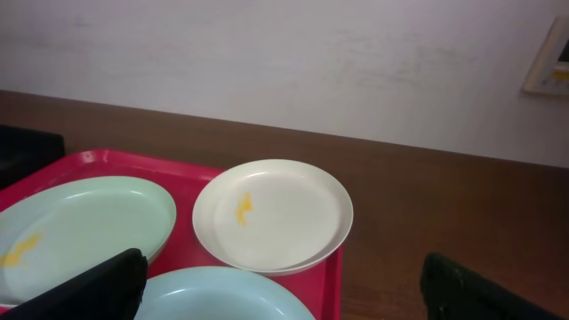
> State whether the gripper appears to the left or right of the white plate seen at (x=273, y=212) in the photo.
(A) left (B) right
(B) right
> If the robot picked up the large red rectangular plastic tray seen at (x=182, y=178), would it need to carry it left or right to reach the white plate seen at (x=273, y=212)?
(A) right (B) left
(A) right
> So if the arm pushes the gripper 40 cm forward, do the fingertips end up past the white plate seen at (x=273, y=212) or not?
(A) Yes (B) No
(A) Yes
